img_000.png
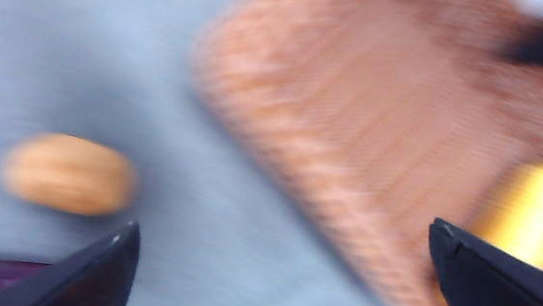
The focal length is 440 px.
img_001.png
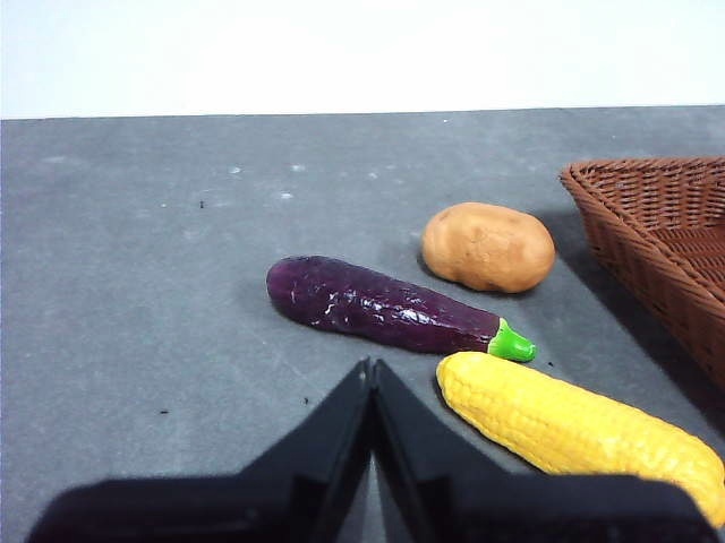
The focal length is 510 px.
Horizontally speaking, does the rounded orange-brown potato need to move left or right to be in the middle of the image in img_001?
left
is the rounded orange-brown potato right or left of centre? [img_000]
left
